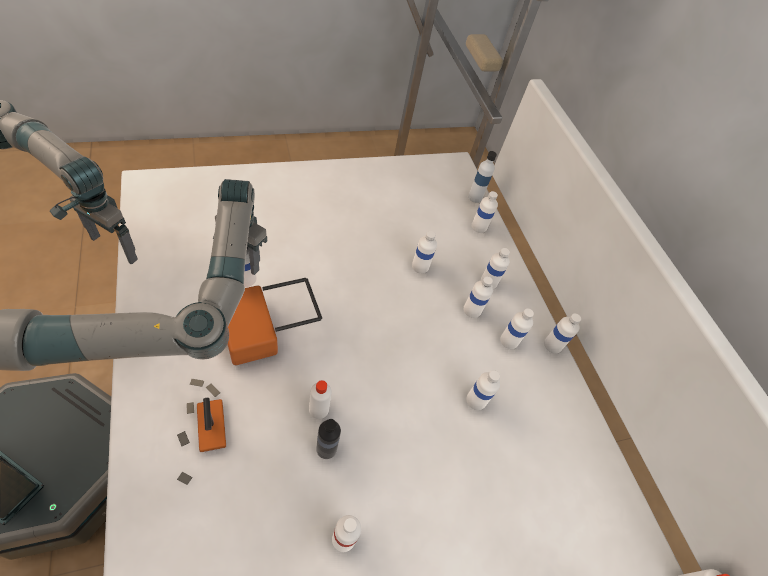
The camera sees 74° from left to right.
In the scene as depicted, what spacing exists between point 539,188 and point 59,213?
140.5cm

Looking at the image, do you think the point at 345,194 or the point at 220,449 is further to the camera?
the point at 345,194

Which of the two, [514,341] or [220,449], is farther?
[514,341]

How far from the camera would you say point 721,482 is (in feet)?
3.823

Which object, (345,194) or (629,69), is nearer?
(345,194)

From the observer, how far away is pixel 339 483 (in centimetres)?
127.9

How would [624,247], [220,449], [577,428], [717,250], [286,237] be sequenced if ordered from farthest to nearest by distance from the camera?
1. [717,250]
2. [286,237]
3. [577,428]
4. [624,247]
5. [220,449]

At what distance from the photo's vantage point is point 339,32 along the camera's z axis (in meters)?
2.749

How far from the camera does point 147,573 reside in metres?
1.109

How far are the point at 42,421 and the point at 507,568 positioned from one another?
5.165 ft

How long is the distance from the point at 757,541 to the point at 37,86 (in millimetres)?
3372

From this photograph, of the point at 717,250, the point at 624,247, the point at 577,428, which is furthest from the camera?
the point at 717,250

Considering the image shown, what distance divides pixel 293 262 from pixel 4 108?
0.848 m

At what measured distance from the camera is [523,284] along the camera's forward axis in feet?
5.760

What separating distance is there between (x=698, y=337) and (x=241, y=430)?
1.144 metres

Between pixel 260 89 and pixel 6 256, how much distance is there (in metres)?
1.552

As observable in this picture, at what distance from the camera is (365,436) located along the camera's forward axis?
136.0 centimetres

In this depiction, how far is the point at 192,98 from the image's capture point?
9.337 ft

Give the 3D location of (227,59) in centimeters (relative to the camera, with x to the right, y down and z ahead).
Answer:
(-84.1, -122.8, 271.5)

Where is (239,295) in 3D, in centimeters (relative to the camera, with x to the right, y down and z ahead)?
(-31.0, 1.6, 108.3)

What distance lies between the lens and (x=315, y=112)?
312.3 centimetres

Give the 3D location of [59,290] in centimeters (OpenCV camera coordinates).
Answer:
(-149.4, 1.2, 232.5)

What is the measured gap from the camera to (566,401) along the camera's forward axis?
1.512 meters
